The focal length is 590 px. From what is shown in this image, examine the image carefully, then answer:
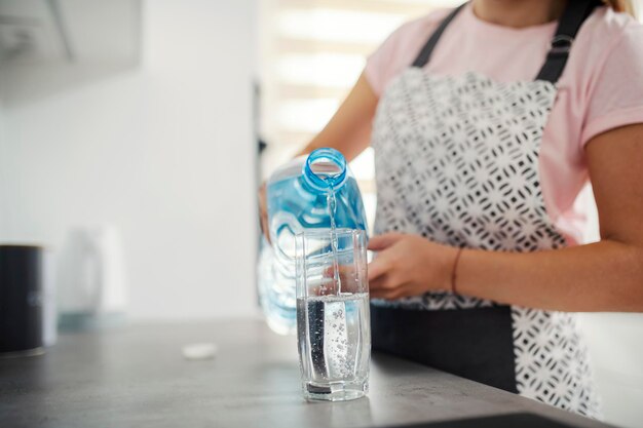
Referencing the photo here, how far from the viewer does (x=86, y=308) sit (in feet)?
5.62

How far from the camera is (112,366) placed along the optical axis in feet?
3.03

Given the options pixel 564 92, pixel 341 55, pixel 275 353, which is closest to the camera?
pixel 564 92

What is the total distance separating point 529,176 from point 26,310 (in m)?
0.95

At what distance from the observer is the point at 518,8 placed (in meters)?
1.00

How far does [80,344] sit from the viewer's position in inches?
50.6

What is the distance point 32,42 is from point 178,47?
495mm

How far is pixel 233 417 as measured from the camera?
21.6 inches

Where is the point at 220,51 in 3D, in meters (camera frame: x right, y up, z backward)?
(-0.36, 0.58, -2.08)

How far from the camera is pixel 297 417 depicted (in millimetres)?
540

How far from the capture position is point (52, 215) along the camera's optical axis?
1889 millimetres

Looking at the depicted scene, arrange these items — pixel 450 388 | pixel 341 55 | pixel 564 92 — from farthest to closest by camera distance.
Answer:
pixel 341 55, pixel 564 92, pixel 450 388

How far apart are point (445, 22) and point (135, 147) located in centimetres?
124

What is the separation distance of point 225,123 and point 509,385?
4.82 feet

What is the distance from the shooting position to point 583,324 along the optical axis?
111cm

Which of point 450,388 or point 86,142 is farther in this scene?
point 86,142

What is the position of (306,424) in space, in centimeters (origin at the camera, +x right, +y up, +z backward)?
(-1, -18, -51)

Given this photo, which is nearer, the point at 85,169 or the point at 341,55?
the point at 85,169

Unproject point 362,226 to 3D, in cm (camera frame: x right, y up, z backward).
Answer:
(6, -2, -89)

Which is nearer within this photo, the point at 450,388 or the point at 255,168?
the point at 450,388

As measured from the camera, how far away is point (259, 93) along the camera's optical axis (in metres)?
2.18

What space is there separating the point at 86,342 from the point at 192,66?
1.08 m

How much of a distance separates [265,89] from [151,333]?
1199 millimetres
